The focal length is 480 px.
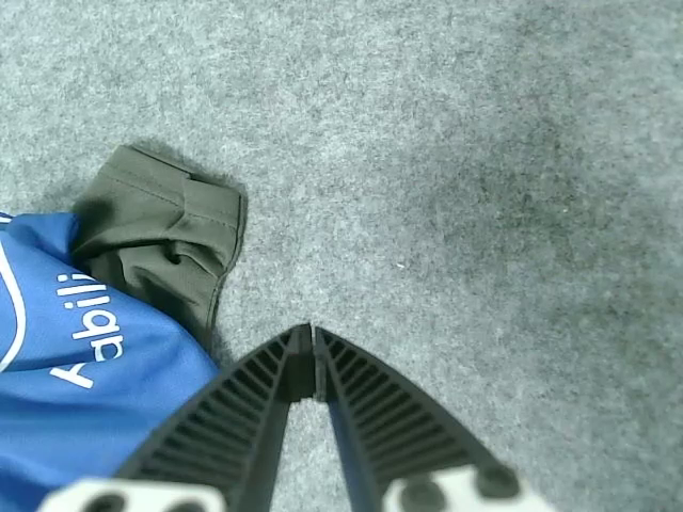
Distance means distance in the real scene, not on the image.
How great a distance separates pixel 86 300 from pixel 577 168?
0.218 m

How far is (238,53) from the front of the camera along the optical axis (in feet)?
0.788

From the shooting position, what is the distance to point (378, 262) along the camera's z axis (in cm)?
22.2

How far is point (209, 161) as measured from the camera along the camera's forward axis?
9.46 inches

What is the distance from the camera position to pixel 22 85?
10.44 inches

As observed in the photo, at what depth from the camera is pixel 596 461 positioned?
0.660ft

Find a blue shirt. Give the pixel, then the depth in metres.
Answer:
(75, 405), 0.201 metres

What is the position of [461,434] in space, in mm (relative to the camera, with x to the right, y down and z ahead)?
(21, 31, 84)

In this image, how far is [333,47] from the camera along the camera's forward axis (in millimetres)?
232

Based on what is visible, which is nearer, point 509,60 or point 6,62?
point 509,60

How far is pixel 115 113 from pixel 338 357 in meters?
0.208

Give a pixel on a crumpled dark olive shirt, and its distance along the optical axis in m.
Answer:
(160,228), 0.225 m

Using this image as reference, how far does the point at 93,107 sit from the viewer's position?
0.256 metres

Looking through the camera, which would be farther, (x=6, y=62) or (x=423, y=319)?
(x=6, y=62)

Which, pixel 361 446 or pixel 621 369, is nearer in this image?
pixel 361 446

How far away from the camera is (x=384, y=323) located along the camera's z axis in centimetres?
22.0

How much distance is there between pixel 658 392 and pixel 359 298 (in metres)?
0.130

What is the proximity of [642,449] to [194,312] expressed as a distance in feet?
0.662

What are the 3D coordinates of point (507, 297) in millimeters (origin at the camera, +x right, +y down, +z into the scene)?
(73, 17, 211)
